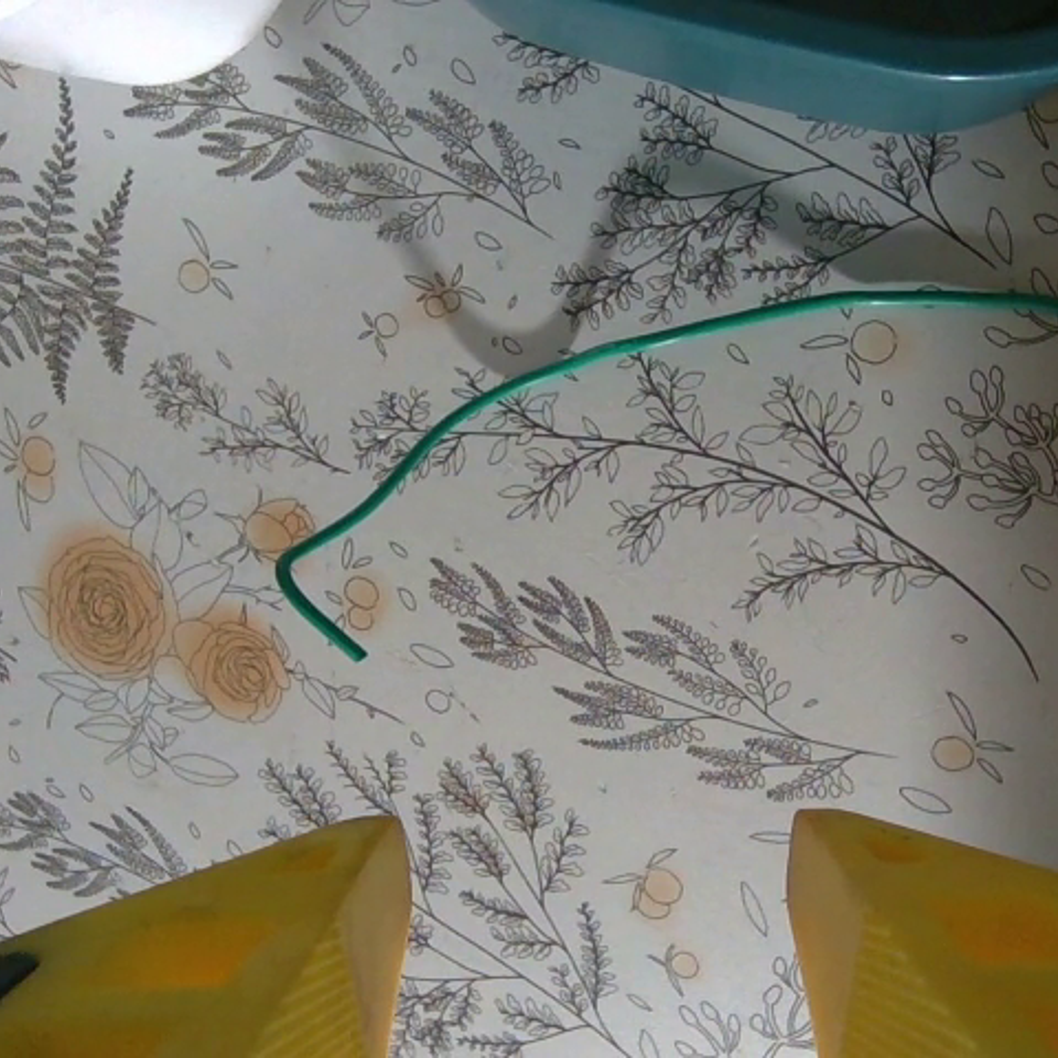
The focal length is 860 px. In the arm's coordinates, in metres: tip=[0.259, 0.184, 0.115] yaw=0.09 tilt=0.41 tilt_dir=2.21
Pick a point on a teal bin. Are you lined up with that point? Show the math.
Teal bin: pixel (878, 65)
Going straight down, the gripper lands at: (693, 643)
Gap right in the picture ≈ 0.032 m
Gap up in the picture ≈ 0.094 m
Picture right, in the arm's axes = (cos(yaw), sin(yaw)) = (cos(0.09), sin(0.09)) = (0.996, 0.090)
Picture up, in the arm's axes = (-sin(yaw), cos(yaw)) = (-0.090, 0.996)
Move = gap right × picture right + gap up × picture up = 0.032 × (0.996, 0.090) + 0.094 × (-0.090, 0.996) = (0.023, 0.097) m
New position = tip + move = (0.259, 0.184) + (0.023, 0.097) = (0.282, 0.281) m
Length of the move = √(0.023² + 0.097²) = 0.100 m
Lined up (within 0.02 m)? 0.100 ≥ 0.02, so no
